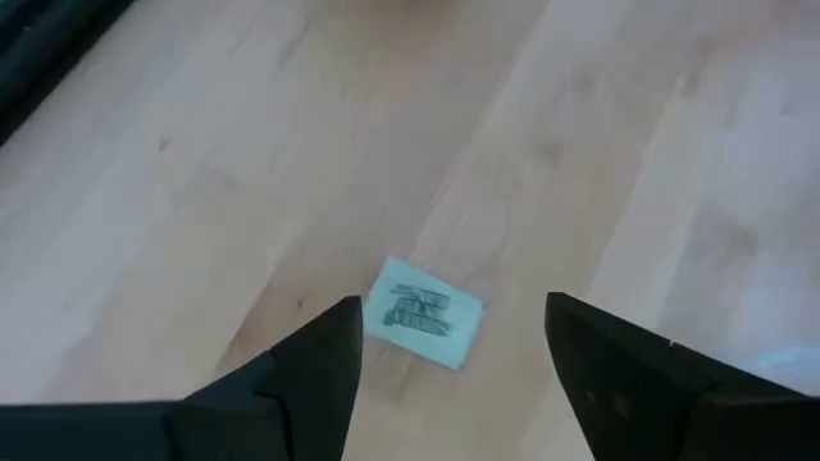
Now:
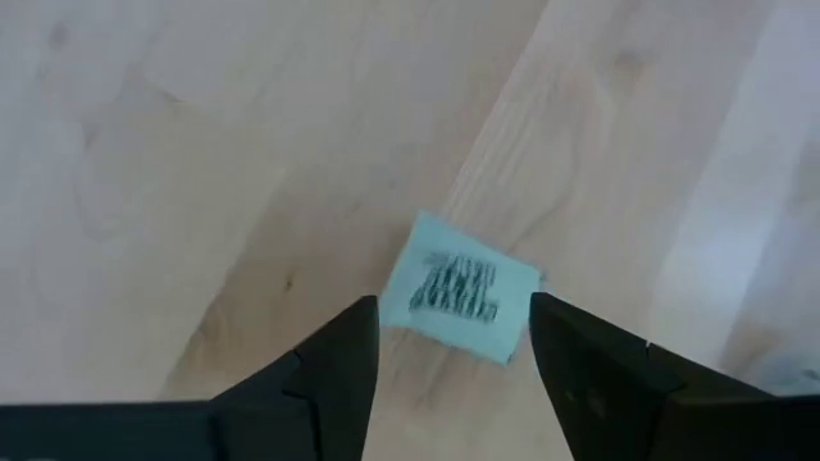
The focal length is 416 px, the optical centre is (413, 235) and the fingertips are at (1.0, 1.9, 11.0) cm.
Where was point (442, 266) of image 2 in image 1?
[408, 296]
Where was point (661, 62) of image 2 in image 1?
[574, 150]
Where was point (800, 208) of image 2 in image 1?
[696, 257]
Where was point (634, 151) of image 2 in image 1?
[555, 215]
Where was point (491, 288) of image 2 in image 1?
[446, 313]
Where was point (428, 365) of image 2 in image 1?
[399, 368]
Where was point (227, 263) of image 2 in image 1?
[257, 289]
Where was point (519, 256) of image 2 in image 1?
[467, 290]
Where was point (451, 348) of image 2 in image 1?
[416, 356]
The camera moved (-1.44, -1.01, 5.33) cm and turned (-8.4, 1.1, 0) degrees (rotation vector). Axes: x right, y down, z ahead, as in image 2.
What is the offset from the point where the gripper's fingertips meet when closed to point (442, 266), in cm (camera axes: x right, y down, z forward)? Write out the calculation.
In image 1: (408, 296)
Lens distortion: small
With the camera's turn undone = (408, 296) rotated by (8.4, -1.1, 0) degrees = (400, 235)
Parallax in x = 400 - 442 = -42 px
Pixels from centre = 400 - 413 = -13 px
Depth = (focal length * move right - pixels from centre * move ahead) / parallax = (416 * (-1.44) - (-13) * 5.33) / (-42) = (-599.04 - (-69.29)) / (-42) = -529.75 / (-42) = 12.6 cm
Right of the camera = (x - centre x) * depth / focal length = (442 - 413) * 12.6 / 416 = 0.9 cm
Down from the camera = (y - centre y) * depth / focal length = (266 - 235) * 12.6 / 416 = 0.9 cm
From the fingertips = (right, down, depth) - fingertips = (0.9, 0.9, 12.6) - (1.0, 1.9, 11.0) = (-0.1, -1.0, 1.6) cm
Is that point where the fingertips would close? no
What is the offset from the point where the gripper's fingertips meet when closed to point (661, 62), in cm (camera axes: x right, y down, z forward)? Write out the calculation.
In image 1: (574, 150)
Lens distortion: small
With the camera's turn undone = (574, 150) rotated by (8.4, -1.1, 0) degrees = (571, 85)
Parallax in x = 571 - 661 = -90 px
Pixels from centre = 571 - 413 = 158 px
Depth = (focal length * move right - pixels from centre * move ahead) / parallax = (416 * (-1.44) - 158 * 5.33) / (-90) = (-599.04 - 842.14) / (-90) = -1441.18 / (-90) = 16.0 cm
Right of the camera: about 9.7 cm
Down from the camera: about -6.8 cm
From the fingertips = (right, down, depth) - fingertips = (9.7, -6.8, 16.0) - (1.0, 1.9, 11.0) = (8.7, -8.7, 5.0) cm
Is that point where the fingertips would close? no
